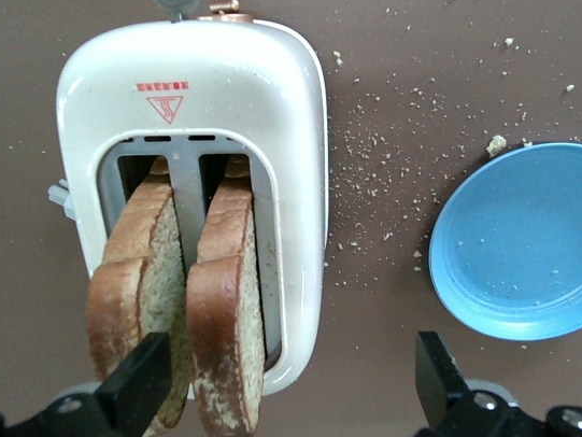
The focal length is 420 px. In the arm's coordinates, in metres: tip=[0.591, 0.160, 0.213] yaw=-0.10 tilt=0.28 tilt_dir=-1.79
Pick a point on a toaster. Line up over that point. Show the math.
Toaster: pixel (211, 102)
Spot straight below the gripper: (305, 258)
Offset right in the picture: about -0.041 m
Offset up in the picture: about 0.083 m
Picture right, in the arm's axes = (cos(yaw), sin(yaw)) = (cos(-0.10), sin(-0.10)) = (0.995, -0.100)
Picture up, in the arm's axes = (-sin(yaw), cos(yaw)) = (0.100, 0.995)
Move = offset right * picture right + offset up * picture up = -0.041 * (0.995, -0.100) + 0.083 * (0.100, 0.995) = (-0.032, 0.087) m
Target = tip + move = (0.591, 0.160) + (-0.032, 0.087) = (0.559, 0.247) m
Length of the move = sqrt((-0.032)^2 + 0.087^2) = 0.093 m
Lined up before the move (within 0.02 m)? 0.093 >= 0.02, so no
